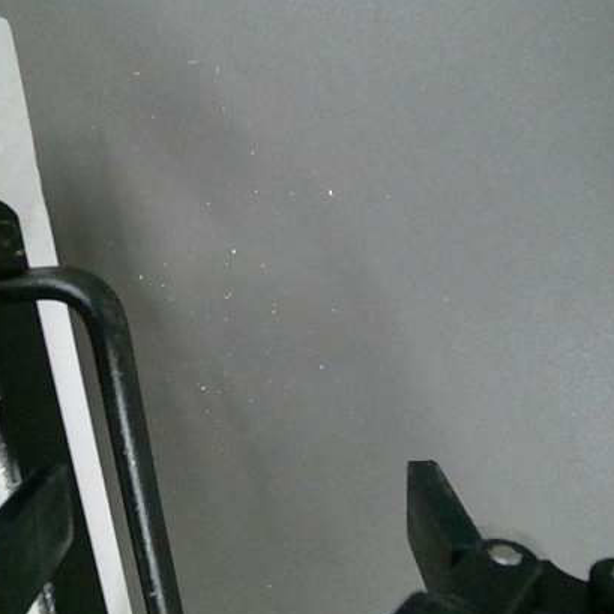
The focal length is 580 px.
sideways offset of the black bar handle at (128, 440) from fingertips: 1.2 inches to the left.
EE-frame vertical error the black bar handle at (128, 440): 0.7 inches up.
